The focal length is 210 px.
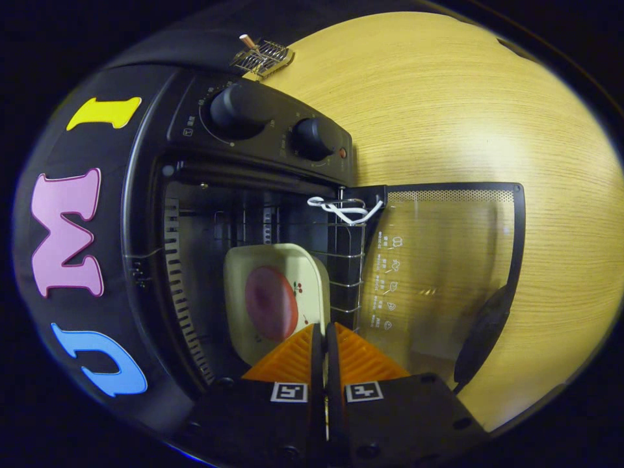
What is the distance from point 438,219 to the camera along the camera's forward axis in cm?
16.5

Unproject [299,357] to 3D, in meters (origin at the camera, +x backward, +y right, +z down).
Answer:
(-0.098, -0.008, 0.077)

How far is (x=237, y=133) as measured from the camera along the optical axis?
0.312 ft

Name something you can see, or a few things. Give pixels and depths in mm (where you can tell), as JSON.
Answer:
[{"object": "table", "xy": [486, 117]}, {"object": "wire rack", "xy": [350, 259]}, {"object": "cream square plate", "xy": [251, 273], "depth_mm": 203}, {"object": "small metal grid", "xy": [261, 58]}, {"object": "black toaster oven", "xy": [265, 140], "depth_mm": 109}, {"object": "white wire hook", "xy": [344, 214]}]

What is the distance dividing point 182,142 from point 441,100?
0.750 ft

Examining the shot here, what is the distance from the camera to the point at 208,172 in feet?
0.313

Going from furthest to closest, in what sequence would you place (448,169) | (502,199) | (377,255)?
(377,255) > (448,169) > (502,199)

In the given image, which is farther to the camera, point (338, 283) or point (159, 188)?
point (338, 283)

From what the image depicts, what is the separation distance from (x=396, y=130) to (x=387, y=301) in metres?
0.201

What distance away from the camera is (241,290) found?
0.691 ft

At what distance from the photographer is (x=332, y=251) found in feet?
0.613

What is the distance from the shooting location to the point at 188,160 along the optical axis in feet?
0.280

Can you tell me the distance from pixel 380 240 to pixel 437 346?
0.467 ft

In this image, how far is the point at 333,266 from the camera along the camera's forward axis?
0.611 ft

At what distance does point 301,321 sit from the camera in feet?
0.543

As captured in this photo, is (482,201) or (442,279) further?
(442,279)

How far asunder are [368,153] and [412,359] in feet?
0.849

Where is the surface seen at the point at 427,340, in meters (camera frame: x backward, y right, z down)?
(-0.165, 0.115, 0.121)
